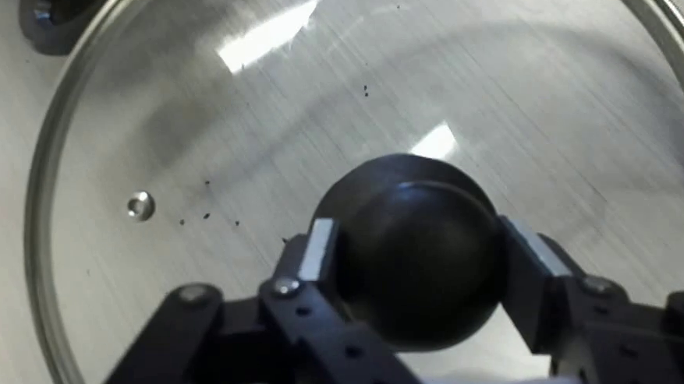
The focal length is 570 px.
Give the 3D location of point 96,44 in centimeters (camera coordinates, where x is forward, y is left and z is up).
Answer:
(20.3, 8.9, 5.4)

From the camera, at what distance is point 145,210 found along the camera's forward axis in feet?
1.070

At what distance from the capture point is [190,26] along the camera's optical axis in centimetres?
32.5

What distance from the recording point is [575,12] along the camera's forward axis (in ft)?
0.830

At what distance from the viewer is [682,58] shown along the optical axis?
0.191 m

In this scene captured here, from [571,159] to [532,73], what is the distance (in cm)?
4.1

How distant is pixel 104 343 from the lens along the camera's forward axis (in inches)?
12.89

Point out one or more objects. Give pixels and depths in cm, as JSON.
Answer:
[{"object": "lid", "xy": [275, 133], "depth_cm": 30.1}]

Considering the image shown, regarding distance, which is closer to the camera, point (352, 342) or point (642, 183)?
point (352, 342)

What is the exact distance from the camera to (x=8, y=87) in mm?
375

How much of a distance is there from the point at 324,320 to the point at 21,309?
321 millimetres

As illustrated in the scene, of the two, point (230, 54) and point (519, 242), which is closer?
point (519, 242)

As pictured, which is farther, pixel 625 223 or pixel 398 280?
pixel 625 223

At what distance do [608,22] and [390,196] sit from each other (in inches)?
6.13

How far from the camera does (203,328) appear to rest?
107mm

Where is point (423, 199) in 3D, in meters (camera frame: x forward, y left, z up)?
(0.150, -0.021, -0.002)

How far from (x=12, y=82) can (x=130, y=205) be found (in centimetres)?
13.5

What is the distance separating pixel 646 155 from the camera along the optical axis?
239mm
